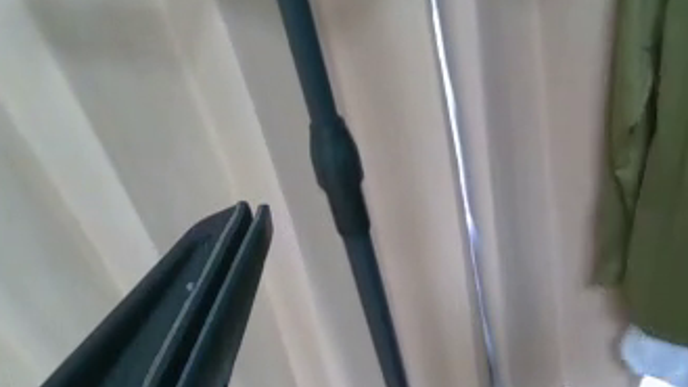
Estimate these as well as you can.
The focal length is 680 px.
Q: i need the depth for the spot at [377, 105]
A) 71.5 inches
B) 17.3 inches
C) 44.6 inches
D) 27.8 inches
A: D
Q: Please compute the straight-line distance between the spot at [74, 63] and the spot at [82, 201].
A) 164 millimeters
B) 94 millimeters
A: A
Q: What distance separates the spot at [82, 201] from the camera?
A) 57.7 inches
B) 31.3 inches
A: B
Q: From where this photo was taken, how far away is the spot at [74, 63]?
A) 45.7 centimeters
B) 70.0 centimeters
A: B
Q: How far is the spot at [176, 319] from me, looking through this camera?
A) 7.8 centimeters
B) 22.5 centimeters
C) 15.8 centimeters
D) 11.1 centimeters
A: C
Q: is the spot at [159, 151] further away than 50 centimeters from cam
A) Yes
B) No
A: A
